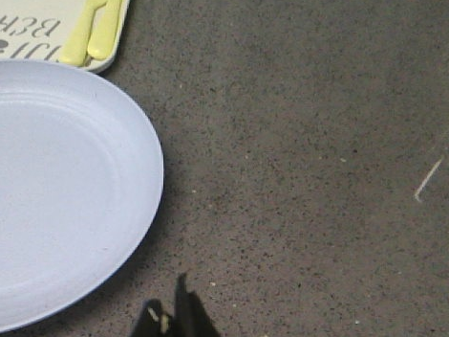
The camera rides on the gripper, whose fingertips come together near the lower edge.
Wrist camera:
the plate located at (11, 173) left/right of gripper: Left
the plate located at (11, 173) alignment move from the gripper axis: 12 centimetres left and 3 centimetres down
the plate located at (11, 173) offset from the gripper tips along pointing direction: 23 centimetres
